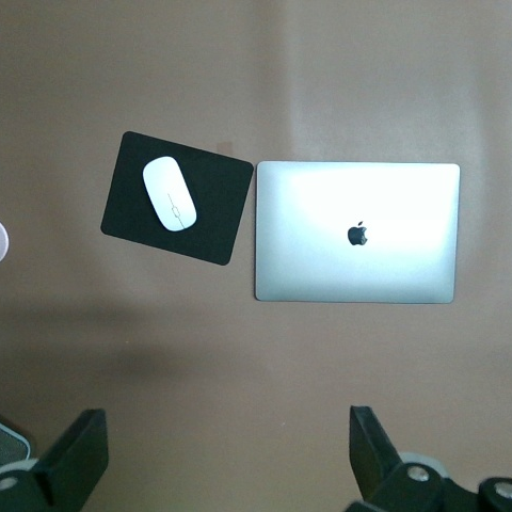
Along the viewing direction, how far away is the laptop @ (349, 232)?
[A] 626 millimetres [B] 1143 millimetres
A
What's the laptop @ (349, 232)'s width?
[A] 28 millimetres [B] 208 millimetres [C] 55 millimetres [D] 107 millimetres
B
